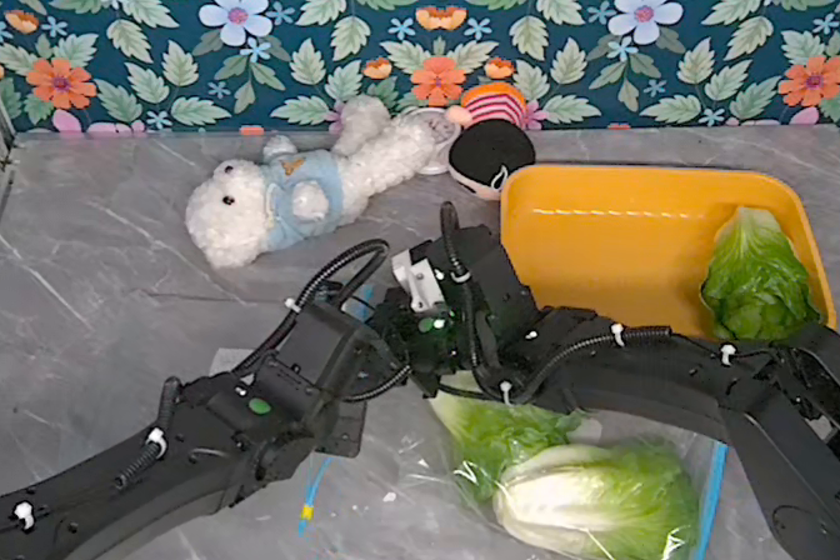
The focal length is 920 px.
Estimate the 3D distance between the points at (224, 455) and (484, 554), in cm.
39.4
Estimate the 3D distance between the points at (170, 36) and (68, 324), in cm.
37.5
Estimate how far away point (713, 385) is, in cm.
56.9
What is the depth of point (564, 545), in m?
0.831
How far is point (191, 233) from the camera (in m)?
1.056
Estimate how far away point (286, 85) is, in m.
1.203
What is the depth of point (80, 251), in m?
1.112
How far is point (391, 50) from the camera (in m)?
1.158
